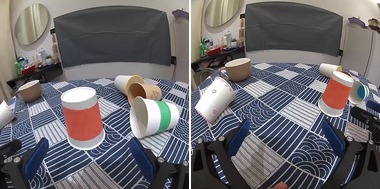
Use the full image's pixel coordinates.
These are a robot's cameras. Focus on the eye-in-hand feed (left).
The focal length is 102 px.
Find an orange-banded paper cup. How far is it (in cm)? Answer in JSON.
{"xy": [82, 119], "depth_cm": 14.3}
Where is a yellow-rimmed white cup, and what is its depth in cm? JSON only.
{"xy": [127, 82], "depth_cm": 25.5}
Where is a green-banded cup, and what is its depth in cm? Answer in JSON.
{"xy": [153, 116], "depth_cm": 13.2}
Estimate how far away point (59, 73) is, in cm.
102.5
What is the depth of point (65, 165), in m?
0.148
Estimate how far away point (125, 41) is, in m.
0.737
